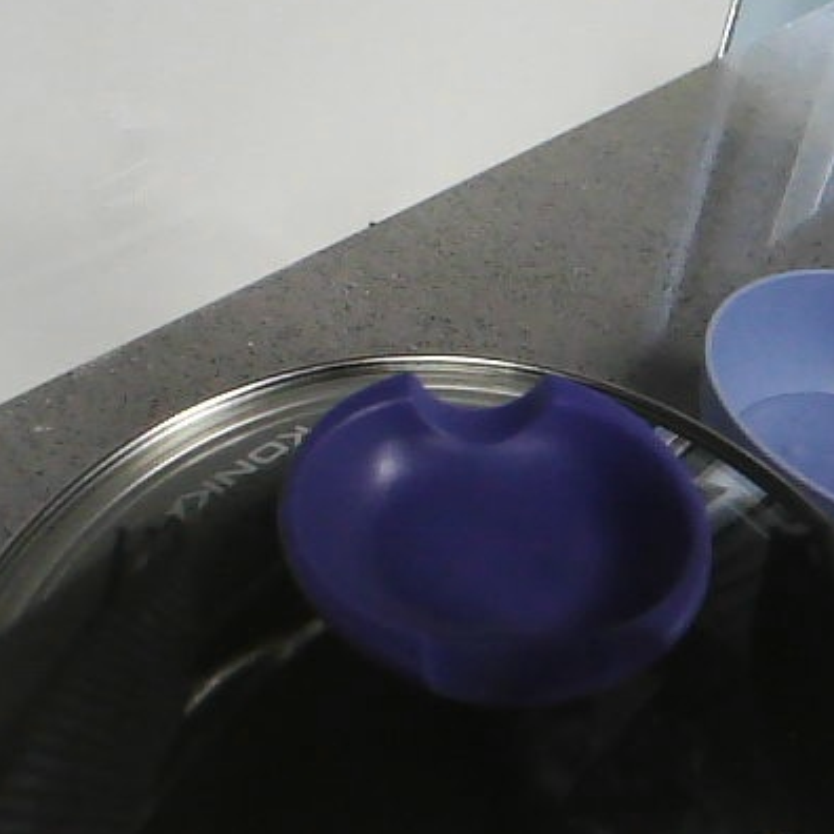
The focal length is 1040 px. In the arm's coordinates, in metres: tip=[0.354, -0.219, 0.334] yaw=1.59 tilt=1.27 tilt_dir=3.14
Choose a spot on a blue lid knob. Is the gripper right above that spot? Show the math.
Blue lid knob: pixel (493, 531)
Going straight down, the gripper lands at: (466, 688)
Offset right in the picture: about 0.005 m
Offset up in the picture: about 0.030 m
Picture right, in the arm's axes = (cos(yaw), sin(yaw)) = (cos(1.59), sin(1.59)) = (-0.019, 1.000)
Picture up, in the arm's axes = (-sin(yaw), cos(yaw)) = (-1.000, -0.019)
Move = offset right * picture right + offset up * picture up = 0.005 * (-0.019, 1.000) + 0.030 * (-1.000, -0.019) = (-0.030, 0.004) m
Goal = tip + move = (0.354, -0.219) + (-0.030, 0.004) = (0.324, -0.215) m
Length of the move = sqrt((-0.030)^2 + 0.004^2) = 0.030 m
Lined up (within 0.02 m)? 0.030 >= 0.02, so no
